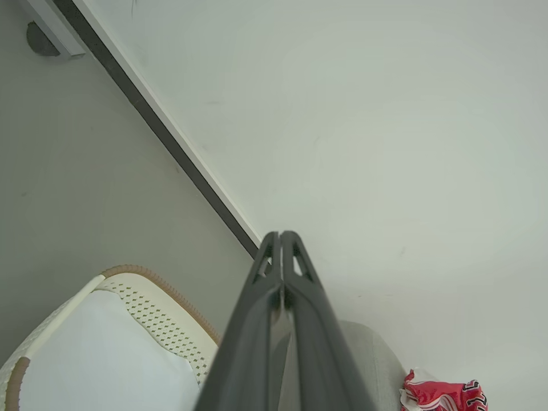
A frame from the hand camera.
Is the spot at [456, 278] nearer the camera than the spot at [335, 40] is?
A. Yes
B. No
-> B
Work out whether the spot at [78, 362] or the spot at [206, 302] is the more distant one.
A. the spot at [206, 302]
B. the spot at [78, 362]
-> A
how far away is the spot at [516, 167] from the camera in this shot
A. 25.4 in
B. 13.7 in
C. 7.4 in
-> A
